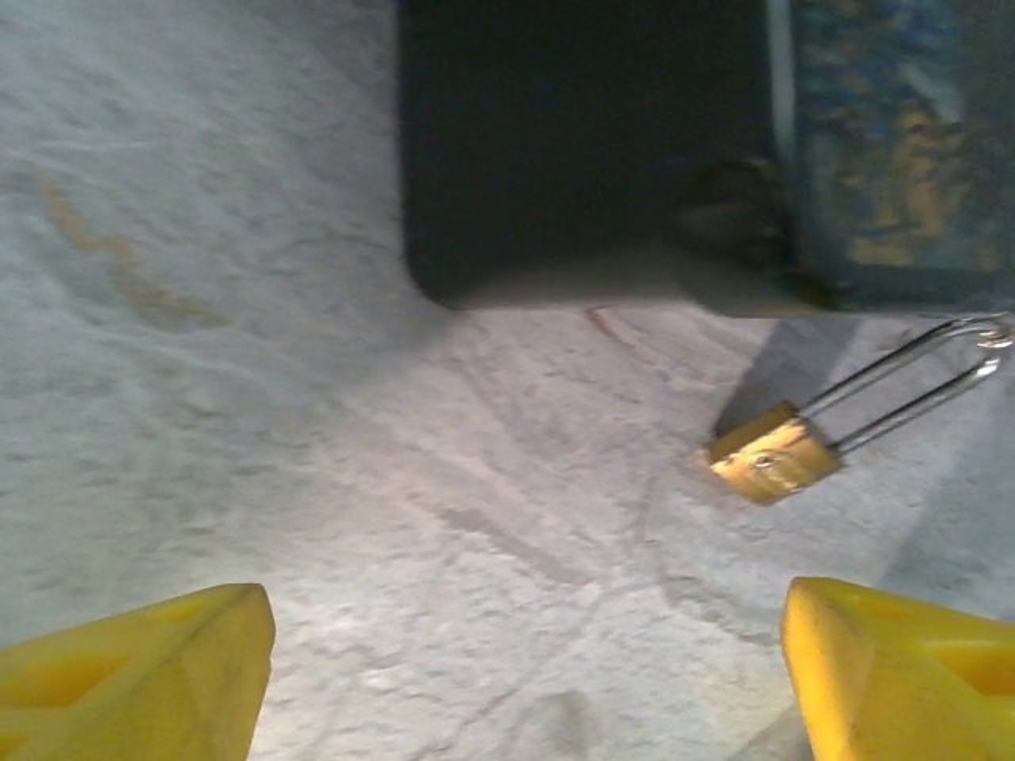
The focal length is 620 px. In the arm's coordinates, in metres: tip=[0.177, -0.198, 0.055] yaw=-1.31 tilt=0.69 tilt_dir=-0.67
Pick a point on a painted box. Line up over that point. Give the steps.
Painted box: pixel (904, 143)
Where the gripper would land: (408, 540)
Gap right in the picture ≈ 0.016 m
Gap up in the picture ≈ 0.061 m
Picture right, in the arm's axes = (cos(yaw), sin(yaw)) = (cos(-1.31), sin(-1.31)) = (0.258, -0.966)
Picture up, in the arm's axes = (-sin(yaw), cos(yaw)) = (0.966, 0.258)
Move = gap right * picture right + gap up * picture up = 0.016 * (0.258, -0.966) + 0.061 * (0.966, 0.258) = (0.063, 0.000) m
New position = tip + move = (0.177, -0.198) + (0.063, 0.000) = (0.240, -0.198) m
Distance to move = sqrt(0.063^2 + 0.000^2) = 0.063 m
Lined up before moving (within 0.02 m)? 0.063 >= 0.02, so no
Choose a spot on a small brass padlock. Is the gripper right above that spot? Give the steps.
Small brass padlock: pixel (773, 455)
Where the gripper would land: (408, 540)
Gap right in the picture ≈ 0.092 m
Gap up in the picture ≈ 0.012 m
Picture right, in the arm's axes = (cos(yaw), sin(yaw)) = (cos(-1.31), sin(-1.31)) = (0.258, -0.966)
Picture up, in the arm's axes = (-sin(yaw), cos(yaw)) = (0.966, 0.258)
Move = gap right * picture right + gap up * picture up = 0.092 * (0.258, -0.966) + 0.012 * (0.966, 0.258) = (0.035, -0.086) m
New position = tip + move = (0.177, -0.198) + (0.035, -0.086) = (0.212, -0.284) m
Distance to move = sqrt(0.035^2 + (-0.086)^2) = 0.093 m
Lined up (within 0.02 m)? 0.093 >= 0.02, so no
